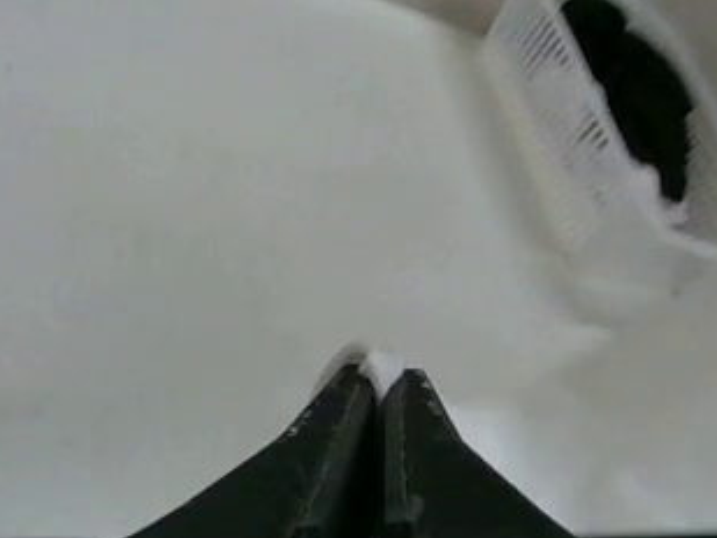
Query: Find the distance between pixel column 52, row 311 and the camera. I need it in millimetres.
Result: 465 millimetres
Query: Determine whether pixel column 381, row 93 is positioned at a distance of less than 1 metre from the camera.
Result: yes
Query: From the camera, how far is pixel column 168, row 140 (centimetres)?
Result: 57.9 centimetres
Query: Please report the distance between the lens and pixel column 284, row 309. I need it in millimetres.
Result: 559 millimetres
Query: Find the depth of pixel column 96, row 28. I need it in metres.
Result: 0.594 metres
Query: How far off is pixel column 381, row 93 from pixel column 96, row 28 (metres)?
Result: 0.245 metres
